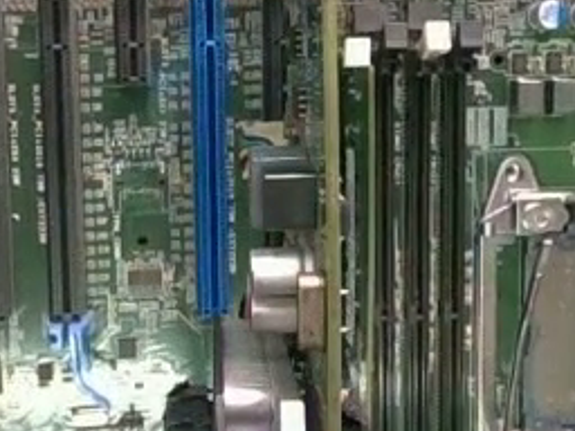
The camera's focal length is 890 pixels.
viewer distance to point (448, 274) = 26.0 cm
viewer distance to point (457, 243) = 25.7 cm
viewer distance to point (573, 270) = 26.5 cm
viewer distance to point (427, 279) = 26.0 cm
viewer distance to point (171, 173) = 24.8 cm
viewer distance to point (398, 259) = 25.9 cm
